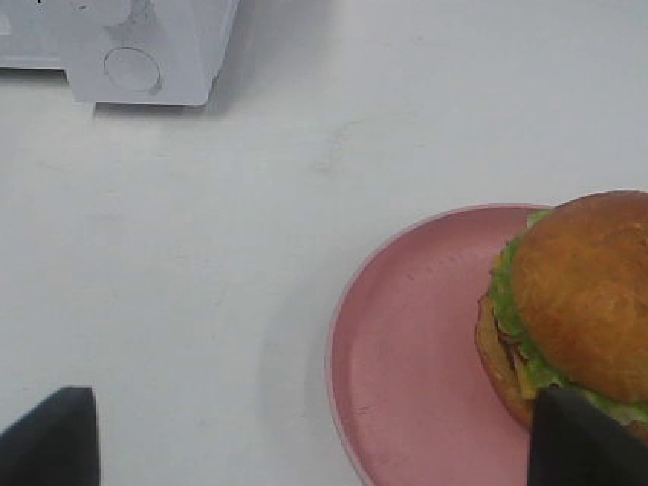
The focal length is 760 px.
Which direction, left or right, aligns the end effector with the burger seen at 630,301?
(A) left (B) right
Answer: (B)
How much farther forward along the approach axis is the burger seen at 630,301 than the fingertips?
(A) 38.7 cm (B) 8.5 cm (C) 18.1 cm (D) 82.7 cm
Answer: (C)
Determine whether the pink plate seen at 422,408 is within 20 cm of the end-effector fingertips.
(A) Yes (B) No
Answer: (B)
